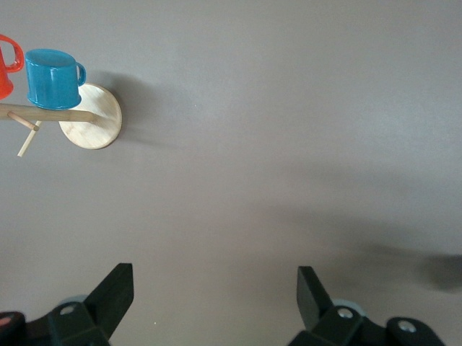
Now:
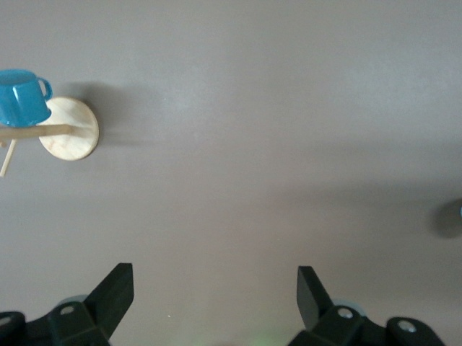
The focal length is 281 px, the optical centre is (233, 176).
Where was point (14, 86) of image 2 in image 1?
[53, 68]
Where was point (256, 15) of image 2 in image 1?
[302, 42]
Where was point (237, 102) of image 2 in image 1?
[267, 122]
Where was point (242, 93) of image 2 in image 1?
[273, 114]
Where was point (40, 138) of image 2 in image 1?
[60, 122]
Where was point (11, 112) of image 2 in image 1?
[44, 93]
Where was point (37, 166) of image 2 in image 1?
[50, 148]
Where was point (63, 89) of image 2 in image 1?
[94, 77]
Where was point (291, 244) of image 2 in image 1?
[292, 271]
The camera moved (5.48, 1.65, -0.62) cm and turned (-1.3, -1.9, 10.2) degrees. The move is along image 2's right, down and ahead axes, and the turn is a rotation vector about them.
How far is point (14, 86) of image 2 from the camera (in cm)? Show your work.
In image 1: (53, 68)
Lens distortion: small
Without the rotation = (53, 68) rotated by (1.3, 1.9, -10.2) degrees = (48, 95)
Disparity in x = 48 - 14 = 34 px
Pixels from centre = 48 - 233 = -185 px
Depth = (focal length * move right - pixels from centre * move ahead) / disparity = (281 * 5.48 - (-185) * (-0.62)) / 34 = (1539.88 - 114.7) / 34 = 1425.18 / 34 = 41.9 cm
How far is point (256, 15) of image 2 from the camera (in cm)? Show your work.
In image 1: (302, 42)
Lens distortion: small
Without the rotation = (302, 42) rotated by (1.3, 1.9, -10.2) degrees = (287, 22)
Disparity in x = 287 - 256 = 31 px
Pixels from centre = 287 - 233 = 54 px
Depth = (focal length * move right - pixels from centre * move ahead) / disparity = (281 * 5.48 - 54 * (-0.62)) / 31 = (1539.88 - (-33.48)) / 31 = 1573.36 / 31 = 50.8 cm
